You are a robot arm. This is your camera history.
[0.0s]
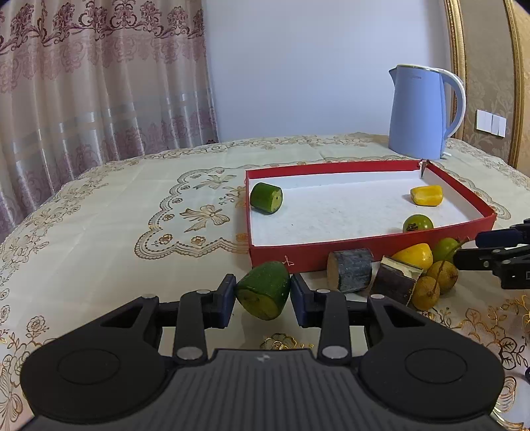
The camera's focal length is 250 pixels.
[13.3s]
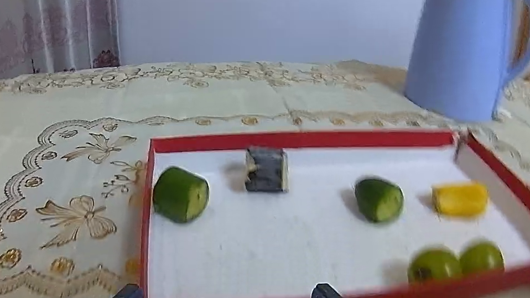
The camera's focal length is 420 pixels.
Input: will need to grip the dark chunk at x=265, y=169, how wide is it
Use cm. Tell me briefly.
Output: Somewhere near 3.1 centimetres.
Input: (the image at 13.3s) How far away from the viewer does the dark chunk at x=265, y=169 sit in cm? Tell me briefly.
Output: Maybe 31.6 centimetres.
